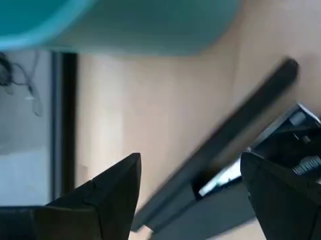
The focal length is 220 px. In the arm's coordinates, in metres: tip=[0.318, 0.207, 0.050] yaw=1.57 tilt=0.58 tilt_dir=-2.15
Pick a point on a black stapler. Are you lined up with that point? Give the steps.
Black stapler: pixel (274, 153)
Spot straight below the gripper: (218, 145)
Error right in the picture ~ 0.038 m
Error up in the picture ~ 0.001 m
Picture right, in the arm's axes = (cos(yaw), sin(yaw)) = (cos(1.57), sin(1.57)) = (0.001, 1.000)
Picture up, in the arm's axes = (-sin(yaw), cos(yaw)) = (-1.000, 0.001)
Move = error right * picture right + error up * picture up = 0.038 * (0.001, 1.000) + 0.001 * (-1.000, 0.001) = (-0.001, 0.038) m
New position = tip + move = (0.318, 0.207) + (-0.001, 0.038) = (0.317, 0.245) m
Distance to move = sqrt((-0.001)**2 + 0.038**2) = 0.038 m
Lined up (within 0.02 m)? 0.038 >= 0.02, so no
